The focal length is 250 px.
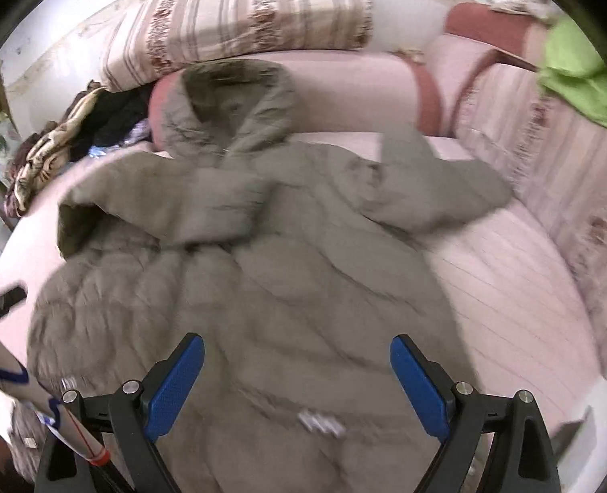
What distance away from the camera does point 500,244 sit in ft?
1.011

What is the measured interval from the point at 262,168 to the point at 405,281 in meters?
0.275

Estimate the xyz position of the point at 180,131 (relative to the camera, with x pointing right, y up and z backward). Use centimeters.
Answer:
(-22.9, 22.4, -39.2)

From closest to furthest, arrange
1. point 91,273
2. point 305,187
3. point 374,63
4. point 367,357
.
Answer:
point 367,357 < point 91,273 < point 305,187 < point 374,63

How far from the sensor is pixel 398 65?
51.7cm

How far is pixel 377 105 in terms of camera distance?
0.539 m

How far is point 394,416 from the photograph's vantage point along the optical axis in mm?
137

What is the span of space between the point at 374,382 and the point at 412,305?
7.8 centimetres

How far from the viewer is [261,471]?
0.113 m

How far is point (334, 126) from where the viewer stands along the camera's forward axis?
55.9 cm

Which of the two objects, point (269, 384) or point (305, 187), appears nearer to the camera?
point (269, 384)

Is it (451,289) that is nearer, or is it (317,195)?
(451,289)

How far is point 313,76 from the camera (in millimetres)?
498

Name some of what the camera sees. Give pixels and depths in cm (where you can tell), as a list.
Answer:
- pink bolster (342, 90): 51.4 cm
- pink bed (502, 294): 24.5 cm
- green cloth (579, 70)
- large olive-green quilted hooded coat (270, 278): 23.3 cm
- striped cushion (237, 25)

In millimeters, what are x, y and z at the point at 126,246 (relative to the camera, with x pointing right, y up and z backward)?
(-232, 5, -265)

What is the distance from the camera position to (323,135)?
54.5 cm

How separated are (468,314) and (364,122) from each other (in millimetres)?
513

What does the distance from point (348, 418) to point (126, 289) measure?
0.254 metres
